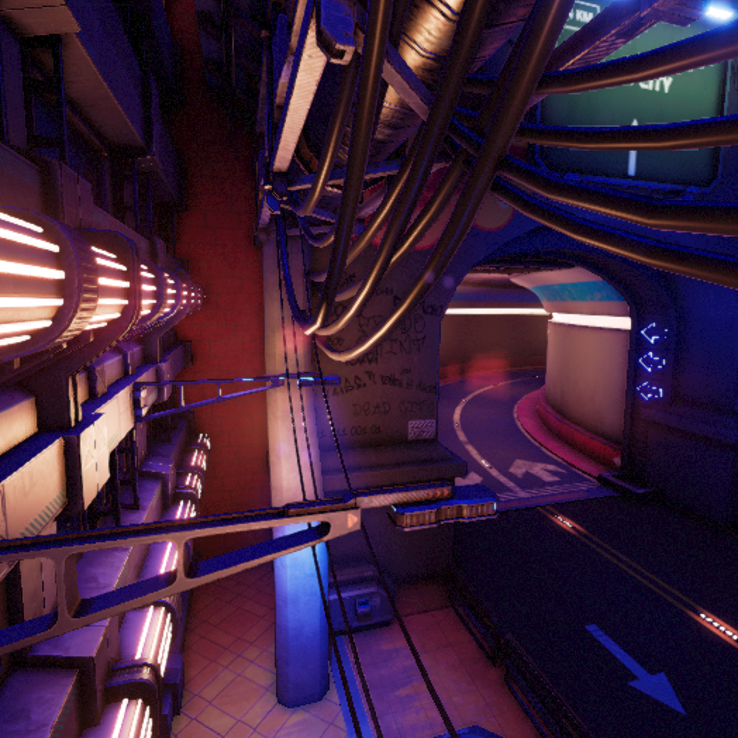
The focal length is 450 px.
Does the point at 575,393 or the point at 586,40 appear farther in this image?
the point at 575,393

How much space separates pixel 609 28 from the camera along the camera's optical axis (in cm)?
290

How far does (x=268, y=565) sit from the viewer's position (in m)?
15.7

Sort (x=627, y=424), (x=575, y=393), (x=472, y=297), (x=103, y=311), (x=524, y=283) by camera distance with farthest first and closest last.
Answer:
(x=472, y=297), (x=524, y=283), (x=575, y=393), (x=627, y=424), (x=103, y=311)

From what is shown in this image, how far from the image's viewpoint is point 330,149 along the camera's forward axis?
13.8 feet

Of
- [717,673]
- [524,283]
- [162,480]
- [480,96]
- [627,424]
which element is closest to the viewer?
[480,96]

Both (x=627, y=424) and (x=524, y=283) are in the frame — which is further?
(x=524, y=283)

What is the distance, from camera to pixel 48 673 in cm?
444

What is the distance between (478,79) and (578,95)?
1315 centimetres

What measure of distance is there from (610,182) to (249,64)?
37.6ft

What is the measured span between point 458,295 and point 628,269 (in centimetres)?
3477

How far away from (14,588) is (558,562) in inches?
641

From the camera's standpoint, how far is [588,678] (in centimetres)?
1127

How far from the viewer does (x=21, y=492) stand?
346 cm

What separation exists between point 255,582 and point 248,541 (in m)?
1.38

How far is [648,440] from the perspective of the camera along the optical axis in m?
21.8

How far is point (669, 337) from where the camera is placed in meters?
20.5

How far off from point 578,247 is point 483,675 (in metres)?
15.4

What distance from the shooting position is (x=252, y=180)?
14.0 m

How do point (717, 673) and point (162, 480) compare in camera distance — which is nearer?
point (162, 480)

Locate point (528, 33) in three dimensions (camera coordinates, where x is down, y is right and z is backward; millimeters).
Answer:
(-1936, 924, -2510)

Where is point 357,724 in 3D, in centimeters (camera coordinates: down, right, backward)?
(230, -7, -301)

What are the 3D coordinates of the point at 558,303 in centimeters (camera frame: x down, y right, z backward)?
(-450, 1297, -3037)
